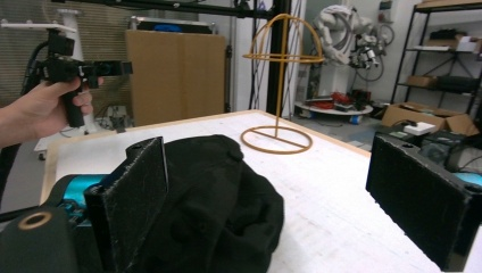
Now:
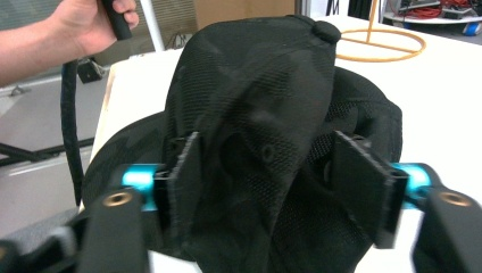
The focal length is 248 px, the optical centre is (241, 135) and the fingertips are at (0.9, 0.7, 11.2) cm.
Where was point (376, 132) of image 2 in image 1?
[271, 212]
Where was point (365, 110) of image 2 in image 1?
[264, 200]
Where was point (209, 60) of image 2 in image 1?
[167, 170]
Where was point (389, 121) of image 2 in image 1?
[277, 205]
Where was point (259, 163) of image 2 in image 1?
[198, 233]
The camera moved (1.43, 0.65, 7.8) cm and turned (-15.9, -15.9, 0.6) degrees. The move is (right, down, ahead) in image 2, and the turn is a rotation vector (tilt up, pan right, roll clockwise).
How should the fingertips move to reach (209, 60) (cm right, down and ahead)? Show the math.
Same point in image 1: (167, 170)
Lens distortion: small
Corrected for the turn = (167, 170) rotated by (15.9, 15.9, -0.6) degrees = (238, 101)
Parallax in y = 101 - 60 = 41 px
Pixels from centre = 101 - 135 = -34 px
Depth = (focal length · move down - pixels from centre · move ahead) / parallax = (248 · 0.65 - (-34) · 7.8) / 41 = (161.2 - (-265.2)) / 41 = 426.4 / 41 = 10.4 cm
Right of the camera = (x - centre x) · depth / focal length = (209 - 241) · 10.4 / 248 = -1.3 cm
Down from the camera = (y - centre y) · depth / focal length = (60 - 135) · 10.4 / 248 = -3.1 cm
Offset = (right, down, depth) - fingertips = (-1.3, -3.1, 10.4) - (0.9, 0.7, 11.2) = (-2.2, -3.8, -0.8) cm
Between the fingers? no
